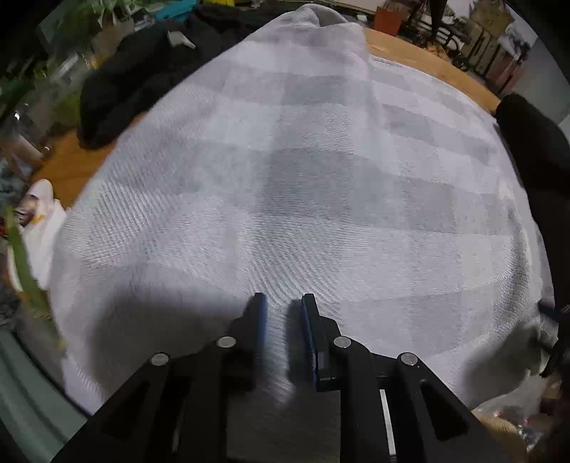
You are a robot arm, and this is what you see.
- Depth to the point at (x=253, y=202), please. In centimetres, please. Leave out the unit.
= 15.3
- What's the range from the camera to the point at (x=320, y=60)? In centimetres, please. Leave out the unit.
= 22.5
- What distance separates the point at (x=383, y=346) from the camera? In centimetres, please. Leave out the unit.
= 13.1
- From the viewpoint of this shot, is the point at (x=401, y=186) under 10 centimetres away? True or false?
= False.
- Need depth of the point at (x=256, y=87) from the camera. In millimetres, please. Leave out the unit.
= 193
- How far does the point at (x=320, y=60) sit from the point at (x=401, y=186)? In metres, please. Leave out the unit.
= 0.225
